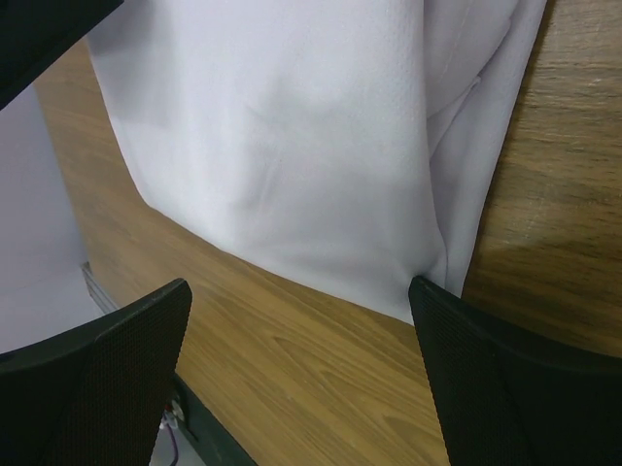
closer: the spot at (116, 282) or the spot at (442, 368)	spot at (442, 368)
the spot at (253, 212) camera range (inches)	6.4
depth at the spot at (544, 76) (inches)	3.9
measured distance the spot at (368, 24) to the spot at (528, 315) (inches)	4.0
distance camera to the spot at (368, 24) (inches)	3.9
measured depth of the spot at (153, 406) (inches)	4.4
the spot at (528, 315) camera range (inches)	4.9
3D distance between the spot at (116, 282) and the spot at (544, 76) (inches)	22.7
